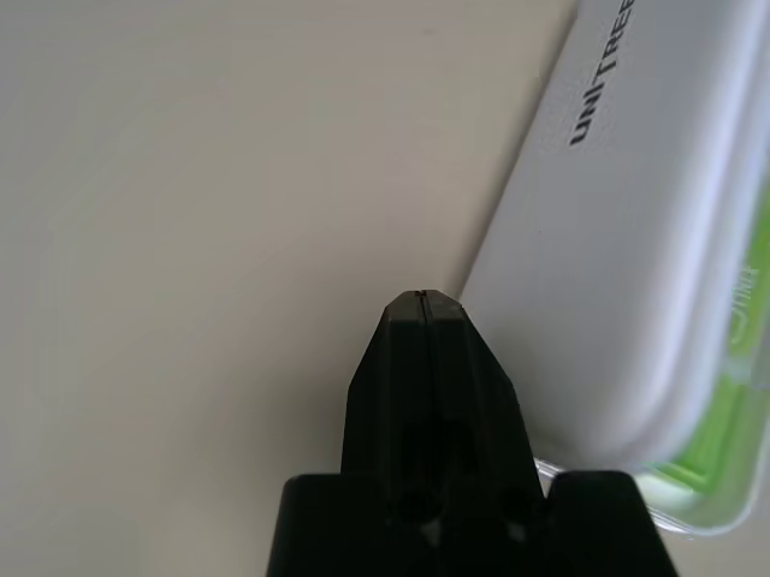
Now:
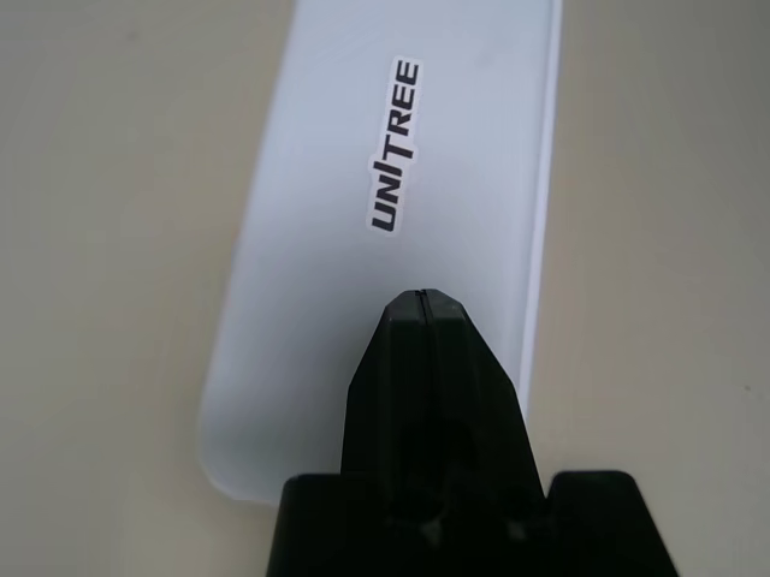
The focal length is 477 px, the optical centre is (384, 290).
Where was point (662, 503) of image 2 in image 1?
out of view
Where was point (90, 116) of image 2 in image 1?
[390, 104]
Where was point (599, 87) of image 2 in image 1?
out of view
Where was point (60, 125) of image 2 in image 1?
[362, 107]
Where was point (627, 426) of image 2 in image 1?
out of view
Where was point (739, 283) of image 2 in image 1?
out of view
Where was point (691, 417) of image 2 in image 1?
out of view
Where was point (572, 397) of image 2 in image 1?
out of view
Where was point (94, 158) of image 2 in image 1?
[390, 139]
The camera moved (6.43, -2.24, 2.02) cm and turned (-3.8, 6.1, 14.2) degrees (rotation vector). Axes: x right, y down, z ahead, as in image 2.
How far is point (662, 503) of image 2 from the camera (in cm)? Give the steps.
Match in image 1: out of view, so can't triangulate
Estimated depth: about 12.6 cm
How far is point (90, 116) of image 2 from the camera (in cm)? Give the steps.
Match in image 1: (390, 104)
Lens distortion: small
Without the rotation = (390, 104) rotated by (3.8, -6.1, -14.2) degrees = (287, 76)
Disparity in x = 287 - 90 = 197 px
Pixels from centre = 287 - 384 = -97 px
Depth = (focal length * move right - pixels from centre * move ahead) / disparity = (477 * 6.43 - (-97) * 2.02) / 197 = (3067.11 - (-195.94)) / 197 = 3263.05 / 197 = 16.6 cm
